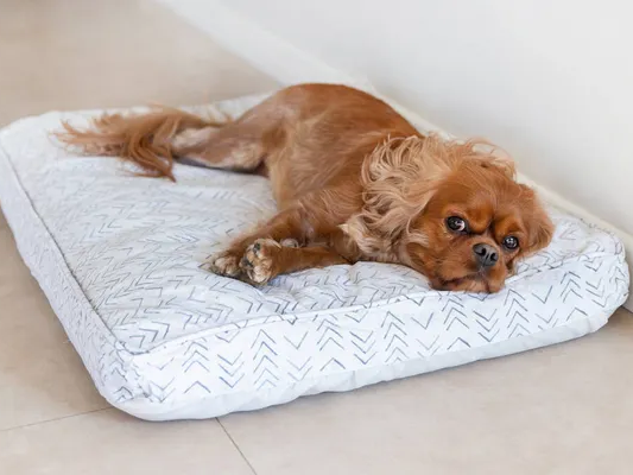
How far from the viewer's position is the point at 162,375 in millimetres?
2056

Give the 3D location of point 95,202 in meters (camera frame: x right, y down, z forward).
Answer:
(-0.62, -0.10, 2.90)

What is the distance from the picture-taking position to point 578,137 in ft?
9.39

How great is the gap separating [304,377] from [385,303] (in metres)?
0.28

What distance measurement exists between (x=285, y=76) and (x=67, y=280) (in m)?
2.24

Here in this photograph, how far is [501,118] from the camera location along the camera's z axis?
3.18m

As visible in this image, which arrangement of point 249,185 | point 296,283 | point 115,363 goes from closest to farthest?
point 115,363 < point 296,283 < point 249,185

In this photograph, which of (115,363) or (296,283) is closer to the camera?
(115,363)

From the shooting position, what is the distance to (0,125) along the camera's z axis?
393cm

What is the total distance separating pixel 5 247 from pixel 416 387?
51.8 inches

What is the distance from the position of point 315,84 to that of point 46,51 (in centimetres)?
215

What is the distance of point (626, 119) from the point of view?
2.68 metres

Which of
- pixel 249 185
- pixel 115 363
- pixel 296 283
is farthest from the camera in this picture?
pixel 249 185

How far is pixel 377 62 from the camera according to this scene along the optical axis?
385cm

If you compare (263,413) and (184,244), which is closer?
(263,413)

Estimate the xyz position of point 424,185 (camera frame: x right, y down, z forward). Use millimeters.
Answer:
(261, -125, 2478)

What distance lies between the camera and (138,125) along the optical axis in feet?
10.9

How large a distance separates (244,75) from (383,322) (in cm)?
257

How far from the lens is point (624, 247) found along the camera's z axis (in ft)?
9.01

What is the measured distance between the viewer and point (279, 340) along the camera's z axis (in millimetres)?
2182

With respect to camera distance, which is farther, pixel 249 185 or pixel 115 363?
pixel 249 185

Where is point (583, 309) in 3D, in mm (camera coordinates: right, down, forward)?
(659, 177, 2535)

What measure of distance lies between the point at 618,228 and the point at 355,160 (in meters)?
0.75
